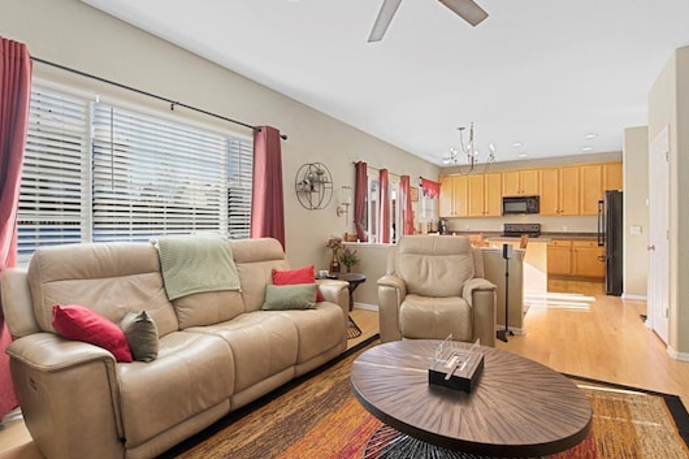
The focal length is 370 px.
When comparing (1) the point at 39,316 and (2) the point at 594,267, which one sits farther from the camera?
(2) the point at 594,267

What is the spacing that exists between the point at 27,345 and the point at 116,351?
383 mm

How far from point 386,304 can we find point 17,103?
303 cm

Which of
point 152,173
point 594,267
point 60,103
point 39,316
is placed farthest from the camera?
point 594,267

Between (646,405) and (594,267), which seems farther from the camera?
(594,267)

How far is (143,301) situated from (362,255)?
314 centimetres

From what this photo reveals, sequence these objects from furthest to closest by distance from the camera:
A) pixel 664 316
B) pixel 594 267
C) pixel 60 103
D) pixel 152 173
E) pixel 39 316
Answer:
pixel 594 267 → pixel 664 316 → pixel 152 173 → pixel 60 103 → pixel 39 316

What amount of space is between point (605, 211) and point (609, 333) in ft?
9.96

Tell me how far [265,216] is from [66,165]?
1786 mm

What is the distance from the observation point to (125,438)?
1751 mm

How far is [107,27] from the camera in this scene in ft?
8.61

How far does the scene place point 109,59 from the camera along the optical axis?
2656 millimetres

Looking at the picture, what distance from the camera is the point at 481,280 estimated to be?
3.54 m

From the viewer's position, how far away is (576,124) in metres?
5.56

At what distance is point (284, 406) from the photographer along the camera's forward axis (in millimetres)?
2447

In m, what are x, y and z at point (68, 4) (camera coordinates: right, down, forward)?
(-1.89, -1.54, 2.40)

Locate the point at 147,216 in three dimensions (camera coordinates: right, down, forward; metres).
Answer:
(-1.64, -0.11, 3.03)

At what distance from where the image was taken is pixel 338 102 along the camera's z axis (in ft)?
15.0

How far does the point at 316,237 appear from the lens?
4920 millimetres

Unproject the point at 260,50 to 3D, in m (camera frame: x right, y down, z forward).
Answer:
(-0.75, -1.59, 3.18)

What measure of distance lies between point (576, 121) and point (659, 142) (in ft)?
6.02

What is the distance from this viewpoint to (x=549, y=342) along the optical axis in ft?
12.3
